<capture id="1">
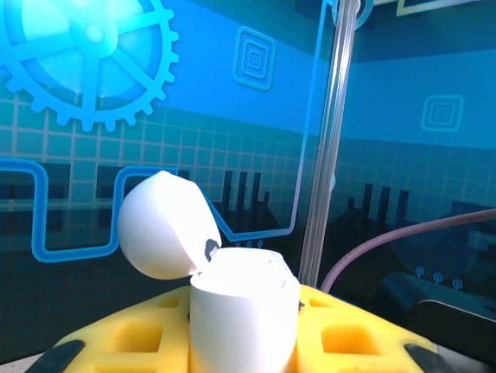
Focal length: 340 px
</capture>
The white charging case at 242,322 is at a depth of 0.058 meters.
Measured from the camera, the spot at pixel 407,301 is 0.154 meters away.
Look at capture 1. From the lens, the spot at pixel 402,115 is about 0.775 meters away.
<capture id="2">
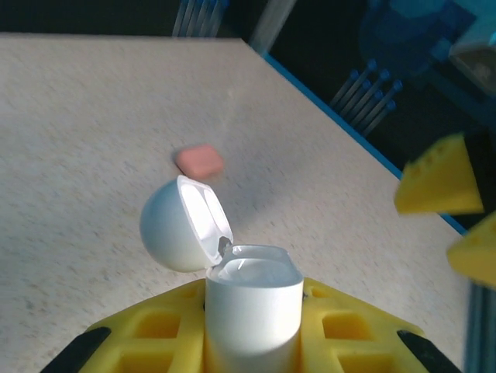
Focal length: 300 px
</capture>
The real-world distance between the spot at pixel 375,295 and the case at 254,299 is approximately 0.390 meters.
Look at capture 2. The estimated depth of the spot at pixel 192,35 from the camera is 0.638 meters.
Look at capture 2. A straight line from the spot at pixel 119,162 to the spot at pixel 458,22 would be 0.644 meters long.
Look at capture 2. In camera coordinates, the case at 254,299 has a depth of 0.057 meters.
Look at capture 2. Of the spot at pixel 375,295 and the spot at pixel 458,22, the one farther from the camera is the spot at pixel 458,22.
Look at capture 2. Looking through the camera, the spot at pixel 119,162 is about 0.344 meters away.
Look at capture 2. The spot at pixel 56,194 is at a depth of 0.286 meters.
